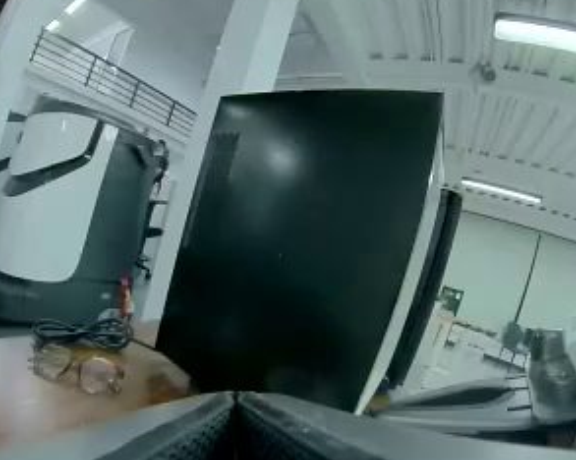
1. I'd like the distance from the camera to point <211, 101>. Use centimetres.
139.0 cm
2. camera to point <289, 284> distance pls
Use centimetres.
39.9 cm
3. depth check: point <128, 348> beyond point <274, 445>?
yep
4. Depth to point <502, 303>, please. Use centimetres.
409.4 cm
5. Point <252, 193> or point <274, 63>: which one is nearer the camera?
point <252, 193>
